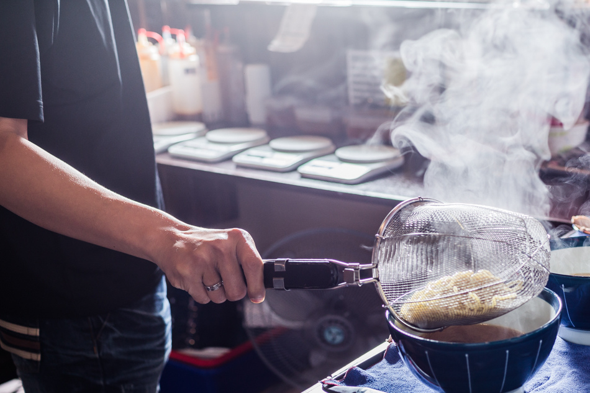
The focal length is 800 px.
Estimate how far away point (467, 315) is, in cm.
83.3
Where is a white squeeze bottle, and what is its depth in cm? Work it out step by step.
Position in the image: (184, 78)
Endpoints: (178, 29), (190, 118)
Size in pixels = sqrt((190 - 178)**2 + (118 - 29)**2) = 90 px
True size ~ 21.5 cm
Distance = focal length * true size / size in pixels = 800 * 21.5 / 90 = 191.1 cm
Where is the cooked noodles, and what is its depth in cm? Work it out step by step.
Position in the image: (462, 302)
Endpoints: (399, 312), (522, 284)
Size in pixels = sqrt((522 - 399)**2 + (312 - 284)**2) = 126 px
True size ~ 13.3 cm
Distance = focal length * true size / size in pixels = 800 * 13.3 / 126 = 84.4 cm
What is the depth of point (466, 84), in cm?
146.9
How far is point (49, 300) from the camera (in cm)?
103.7
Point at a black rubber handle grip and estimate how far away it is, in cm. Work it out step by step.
Position in the image: (300, 274)
Endpoints: (264, 273), (338, 274)
Size in pixels = sqrt((338 - 264)**2 + (274 - 273)**2) = 74 px
True size ~ 7.7 cm
Distance = focal length * true size / size in pixels = 800 * 7.7 / 74 = 83.2 cm
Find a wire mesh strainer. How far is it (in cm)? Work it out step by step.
Position in the image: (438, 264)
Endpoints: (264, 274), (548, 257)
Size in pixels = sqrt((548 - 264)**2 + (274 - 257)**2) = 285 px
True size ~ 31.7 cm
Distance = focal length * true size / size in pixels = 800 * 31.7 / 285 = 89.0 cm
